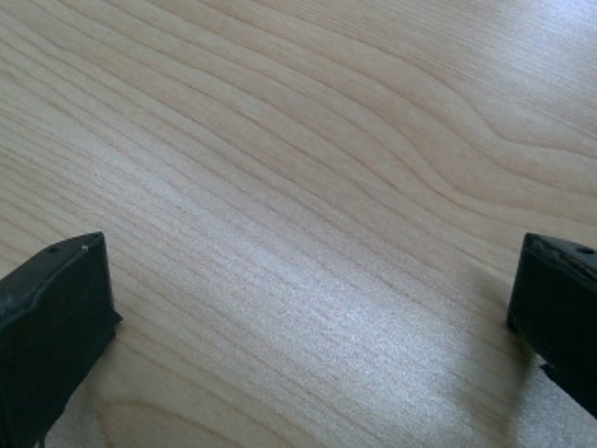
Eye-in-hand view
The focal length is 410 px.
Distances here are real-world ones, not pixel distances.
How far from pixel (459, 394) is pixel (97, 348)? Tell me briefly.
About 8.2 cm, straight-line.
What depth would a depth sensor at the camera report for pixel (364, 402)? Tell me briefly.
Somewhere near 9.4 cm.
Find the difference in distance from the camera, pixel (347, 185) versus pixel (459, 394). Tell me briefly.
That's about 2.1 cm.
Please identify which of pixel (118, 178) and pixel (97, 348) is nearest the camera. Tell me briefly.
Pixel (97, 348), it seems.
